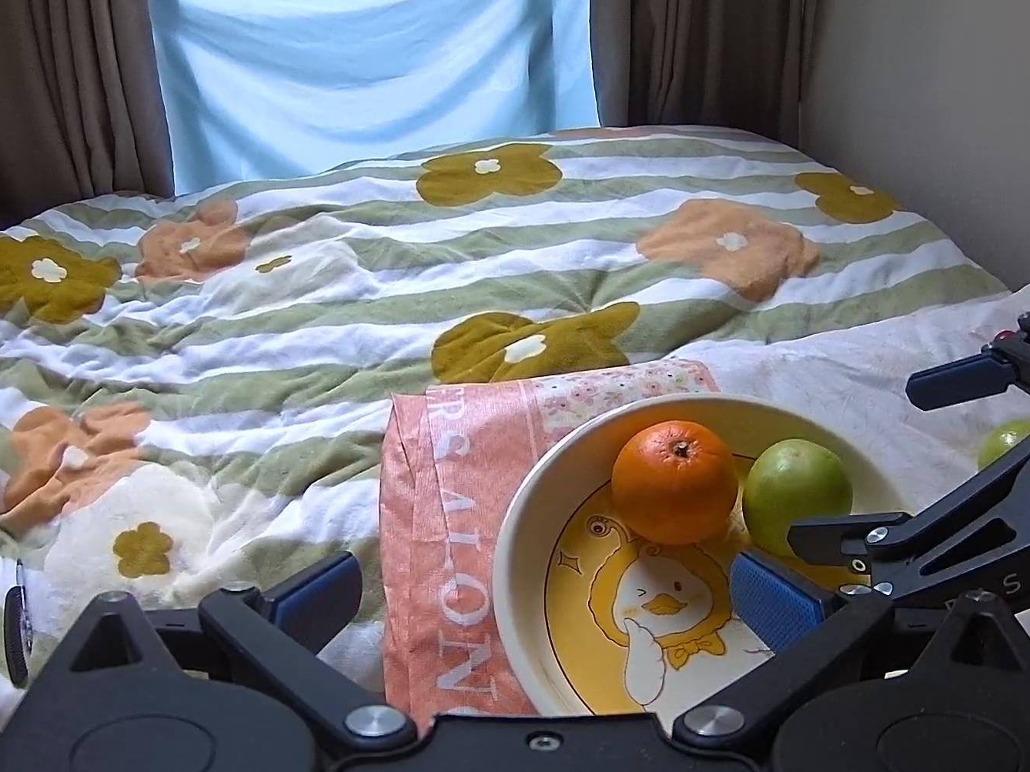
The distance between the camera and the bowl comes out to 22.3cm.
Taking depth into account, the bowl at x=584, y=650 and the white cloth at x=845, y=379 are 24.6cm apart.
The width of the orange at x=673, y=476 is 5.5cm.
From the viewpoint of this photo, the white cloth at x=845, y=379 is 33.8cm away.
